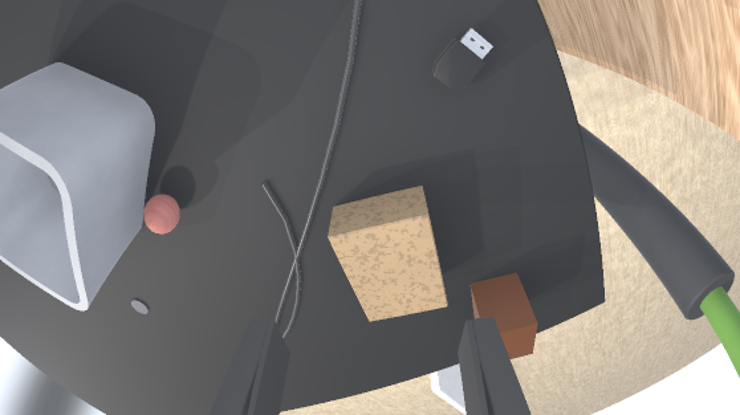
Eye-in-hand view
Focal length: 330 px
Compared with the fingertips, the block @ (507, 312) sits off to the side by 87mm to the right.
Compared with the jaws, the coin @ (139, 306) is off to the left.
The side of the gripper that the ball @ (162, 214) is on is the left.
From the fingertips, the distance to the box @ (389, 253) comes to 71mm.
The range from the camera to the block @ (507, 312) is 222mm.
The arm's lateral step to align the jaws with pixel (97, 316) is 335mm to the left.
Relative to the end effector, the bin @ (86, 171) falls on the left.
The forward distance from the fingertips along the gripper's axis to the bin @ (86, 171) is 31mm.
